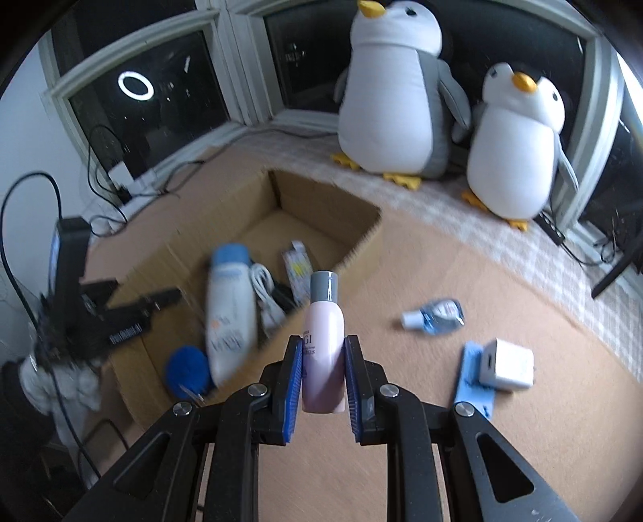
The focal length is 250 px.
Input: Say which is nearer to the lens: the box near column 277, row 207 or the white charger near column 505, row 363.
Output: white charger
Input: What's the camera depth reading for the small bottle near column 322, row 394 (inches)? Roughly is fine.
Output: 4
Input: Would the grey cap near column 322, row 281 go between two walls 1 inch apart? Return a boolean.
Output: True
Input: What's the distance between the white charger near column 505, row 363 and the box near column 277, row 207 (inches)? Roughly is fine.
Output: 12
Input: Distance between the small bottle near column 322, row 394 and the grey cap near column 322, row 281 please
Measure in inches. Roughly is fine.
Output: 2
